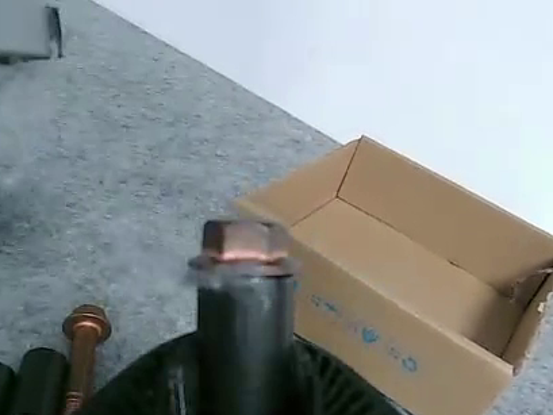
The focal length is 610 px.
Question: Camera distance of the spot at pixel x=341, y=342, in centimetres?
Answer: Its depth is about 29.4 cm.

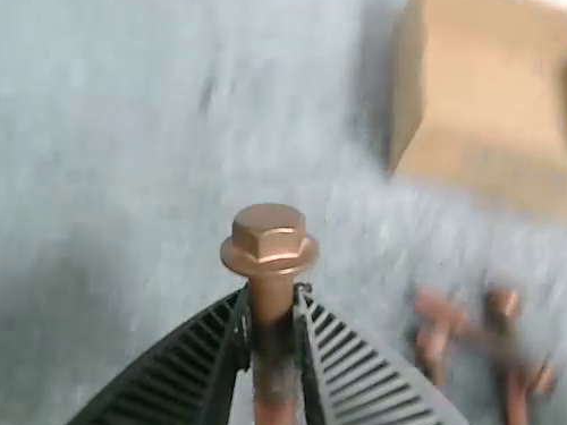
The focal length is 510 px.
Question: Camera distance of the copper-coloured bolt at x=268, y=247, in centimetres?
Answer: Its depth is about 10.9 cm.

